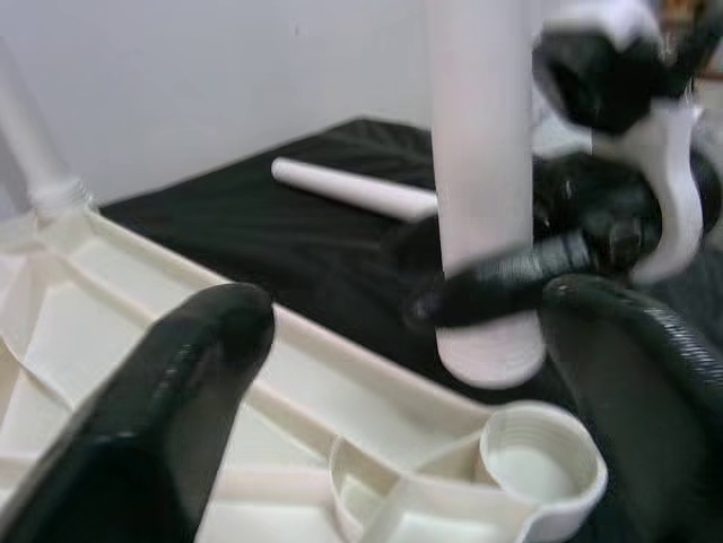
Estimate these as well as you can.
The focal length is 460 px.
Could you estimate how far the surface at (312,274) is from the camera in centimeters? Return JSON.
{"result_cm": 35.9}
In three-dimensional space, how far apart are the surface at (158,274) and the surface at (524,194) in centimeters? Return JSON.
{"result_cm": 29.0}
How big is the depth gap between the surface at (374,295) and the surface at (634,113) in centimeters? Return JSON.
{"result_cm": 17.2}
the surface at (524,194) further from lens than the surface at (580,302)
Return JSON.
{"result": true}
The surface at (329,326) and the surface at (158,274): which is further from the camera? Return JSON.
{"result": "surface at (158,274)"}
